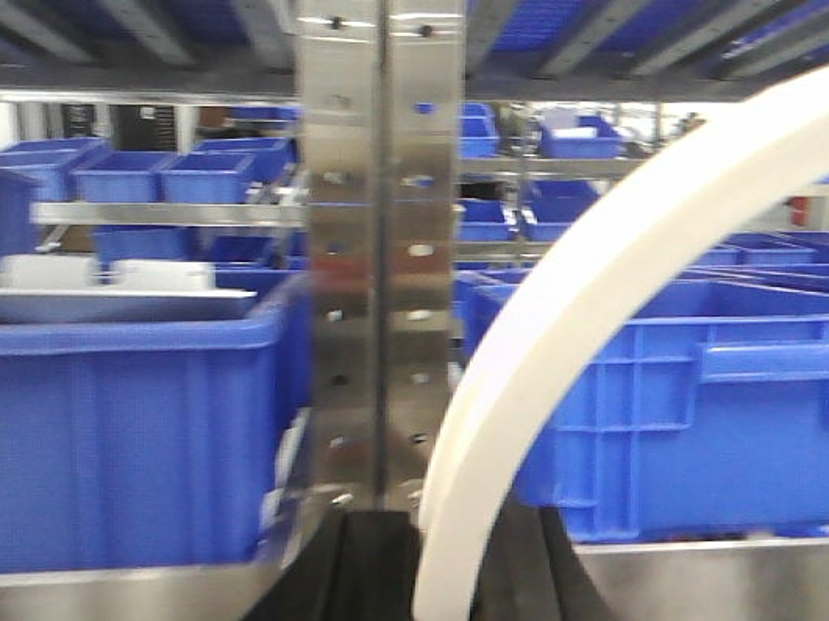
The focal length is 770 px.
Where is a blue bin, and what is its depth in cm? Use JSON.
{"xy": [110, 445], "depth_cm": 46.7}
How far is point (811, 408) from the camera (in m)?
0.55
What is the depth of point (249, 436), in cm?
49.7
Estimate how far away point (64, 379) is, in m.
0.46
